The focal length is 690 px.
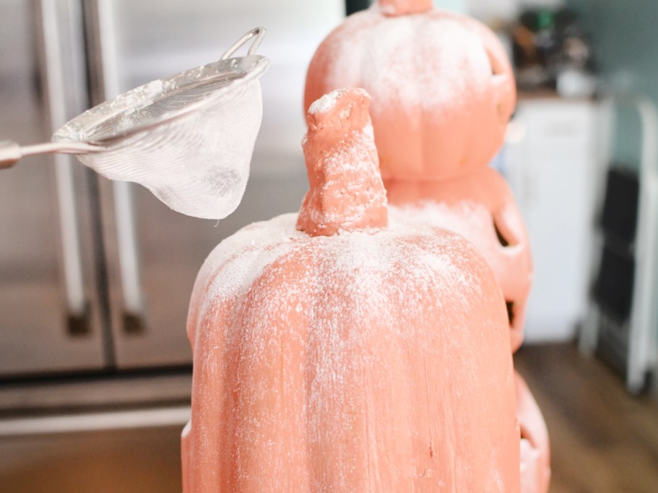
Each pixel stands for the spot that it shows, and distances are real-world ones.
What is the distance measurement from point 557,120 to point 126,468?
211 cm

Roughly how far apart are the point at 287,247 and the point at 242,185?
61mm

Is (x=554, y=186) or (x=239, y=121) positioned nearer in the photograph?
(x=239, y=121)

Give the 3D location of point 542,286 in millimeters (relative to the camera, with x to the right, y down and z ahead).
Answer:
(894, 166, 2891)

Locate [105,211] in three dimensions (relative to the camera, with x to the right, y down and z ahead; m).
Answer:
(-0.52, -0.08, 1.61)

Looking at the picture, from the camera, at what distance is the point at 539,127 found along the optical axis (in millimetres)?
2758

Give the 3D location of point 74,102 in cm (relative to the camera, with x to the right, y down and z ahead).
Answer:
(-58, -33, 156)

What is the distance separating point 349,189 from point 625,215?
231 cm

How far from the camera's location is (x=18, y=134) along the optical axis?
1593mm

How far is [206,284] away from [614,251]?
2408mm

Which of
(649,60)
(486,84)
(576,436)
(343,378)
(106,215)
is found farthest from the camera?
(649,60)

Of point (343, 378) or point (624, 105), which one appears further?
point (624, 105)

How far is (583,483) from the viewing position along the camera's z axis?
6.39 feet

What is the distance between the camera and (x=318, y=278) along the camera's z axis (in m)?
0.50

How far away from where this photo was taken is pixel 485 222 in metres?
0.70

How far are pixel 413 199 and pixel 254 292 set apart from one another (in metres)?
0.25

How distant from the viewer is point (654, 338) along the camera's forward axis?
99.5 inches

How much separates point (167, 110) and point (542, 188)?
8.19ft

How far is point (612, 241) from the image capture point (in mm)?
2660

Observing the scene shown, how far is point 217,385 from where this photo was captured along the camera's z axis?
0.51 m

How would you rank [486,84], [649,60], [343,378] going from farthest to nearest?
1. [649,60]
2. [486,84]
3. [343,378]

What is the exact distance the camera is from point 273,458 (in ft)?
1.56

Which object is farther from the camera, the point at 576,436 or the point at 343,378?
the point at 576,436
